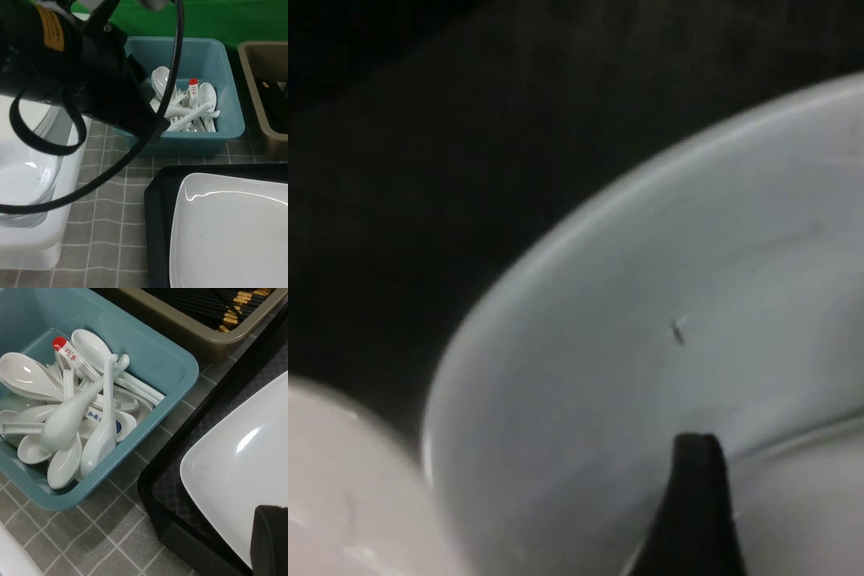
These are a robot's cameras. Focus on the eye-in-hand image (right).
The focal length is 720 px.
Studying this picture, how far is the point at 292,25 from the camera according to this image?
0.446ft

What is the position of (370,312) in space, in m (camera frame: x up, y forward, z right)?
(-0.005, 0.146, -0.040)

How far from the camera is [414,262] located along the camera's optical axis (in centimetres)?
14.2

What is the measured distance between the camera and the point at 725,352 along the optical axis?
12.9 cm

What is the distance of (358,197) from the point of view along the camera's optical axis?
14.1 cm

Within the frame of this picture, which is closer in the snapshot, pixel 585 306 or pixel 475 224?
pixel 585 306

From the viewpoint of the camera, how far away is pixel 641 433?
0.434ft

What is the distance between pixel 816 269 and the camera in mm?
120

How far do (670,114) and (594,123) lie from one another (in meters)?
0.014

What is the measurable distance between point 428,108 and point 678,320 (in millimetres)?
60

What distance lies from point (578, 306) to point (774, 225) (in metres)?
0.034

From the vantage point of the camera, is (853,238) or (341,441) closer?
(853,238)

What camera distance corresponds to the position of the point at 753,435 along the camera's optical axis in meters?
0.133

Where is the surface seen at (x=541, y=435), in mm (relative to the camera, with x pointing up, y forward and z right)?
(-26, 127, -6)

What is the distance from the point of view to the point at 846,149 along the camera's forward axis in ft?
0.334

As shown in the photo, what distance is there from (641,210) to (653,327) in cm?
2.6

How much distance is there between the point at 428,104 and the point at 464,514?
73 millimetres

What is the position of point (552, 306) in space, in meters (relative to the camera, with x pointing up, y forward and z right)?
(-0.003, 0.114, -0.004)

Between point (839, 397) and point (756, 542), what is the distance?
31 mm

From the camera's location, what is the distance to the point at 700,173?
10.3cm
